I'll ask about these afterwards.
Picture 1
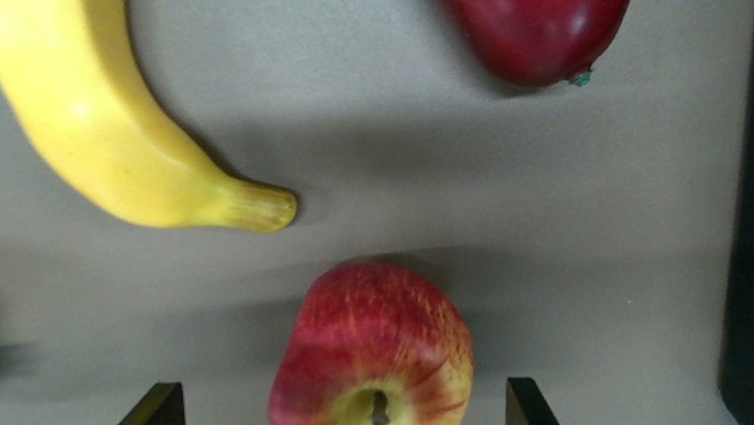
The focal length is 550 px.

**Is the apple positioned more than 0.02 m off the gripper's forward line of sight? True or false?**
False.

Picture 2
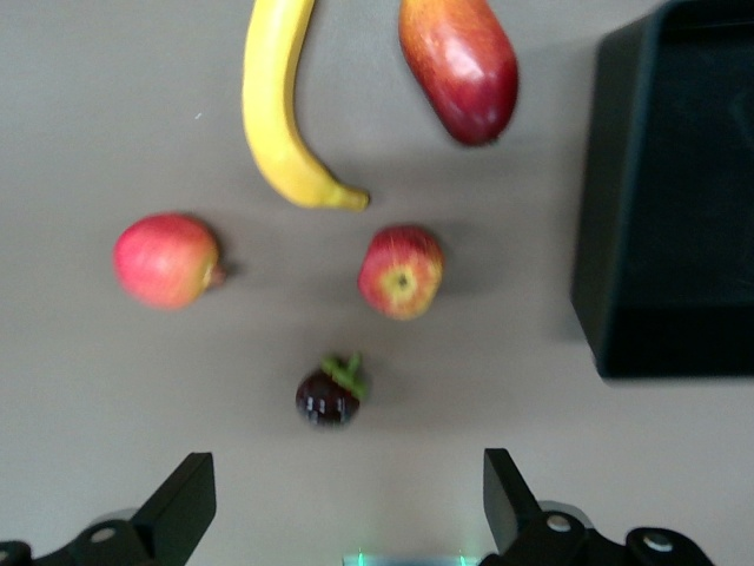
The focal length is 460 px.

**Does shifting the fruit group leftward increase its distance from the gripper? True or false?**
False.

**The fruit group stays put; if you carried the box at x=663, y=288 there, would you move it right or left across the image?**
Left.

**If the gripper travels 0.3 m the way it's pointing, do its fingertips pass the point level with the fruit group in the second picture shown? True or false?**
True.

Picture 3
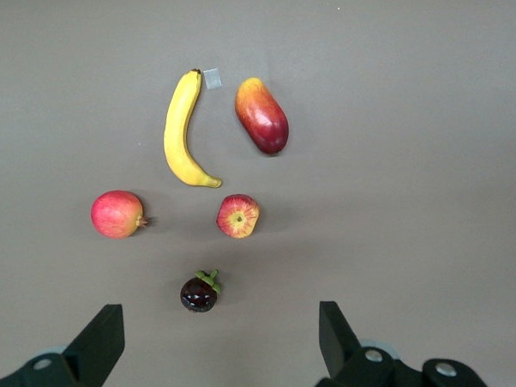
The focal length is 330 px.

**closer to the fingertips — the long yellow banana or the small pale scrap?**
The long yellow banana.

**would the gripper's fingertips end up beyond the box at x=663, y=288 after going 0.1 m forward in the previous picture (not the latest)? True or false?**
False.

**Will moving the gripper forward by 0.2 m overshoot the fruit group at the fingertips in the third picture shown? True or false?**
False.

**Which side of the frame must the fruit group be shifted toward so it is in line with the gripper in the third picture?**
Right.

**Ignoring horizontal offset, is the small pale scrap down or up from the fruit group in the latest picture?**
Up.

